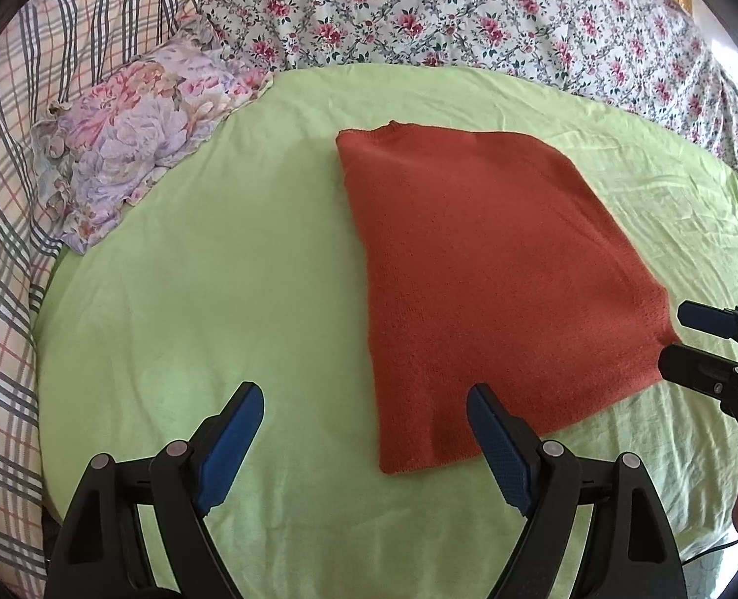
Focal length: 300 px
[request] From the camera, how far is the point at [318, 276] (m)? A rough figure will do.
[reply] about 0.23 m
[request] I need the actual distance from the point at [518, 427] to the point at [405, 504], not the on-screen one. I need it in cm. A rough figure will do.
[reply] about 9 cm
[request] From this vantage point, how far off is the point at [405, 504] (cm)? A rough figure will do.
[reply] about 14 cm
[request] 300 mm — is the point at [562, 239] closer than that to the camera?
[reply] yep
